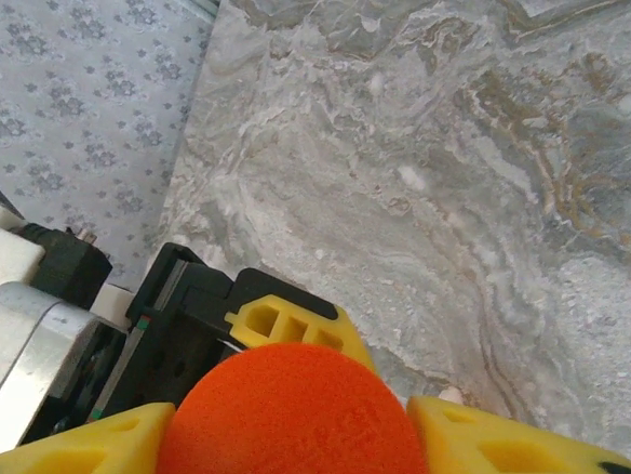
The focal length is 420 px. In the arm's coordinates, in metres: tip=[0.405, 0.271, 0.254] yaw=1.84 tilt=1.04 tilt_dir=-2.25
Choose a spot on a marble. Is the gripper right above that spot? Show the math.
Marble: at (418, 159)
Going straight down, the gripper lands at: (291, 420)
Gap right in the picture: about -0.069 m (measured parallel to the ground, though from here the point appears right of the landing spot)
Gap up in the picture: about 0.197 m
Picture right, in the arm's axes = (cos(yaw), sin(yaw)) = (cos(1.84), sin(1.84)) = (-0.266, 0.964)
Picture up, in the arm's axes = (-sin(yaw), cos(yaw)) = (-0.964, -0.266)
Move = gap right * picture right + gap up * picture up = -0.069 * (-0.266, 0.964) + 0.197 * (-0.964, -0.266) = (-0.172, -0.119) m
New position = tip + move = (0.405, 0.271) + (-0.172, -0.119) = (0.233, 0.152) m
Length of the move = sqrt((-0.172)^2 + (-0.119)^2) = 0.209 m
Lined up (within 0.02 m)? 0.209 >= 0.02, so no
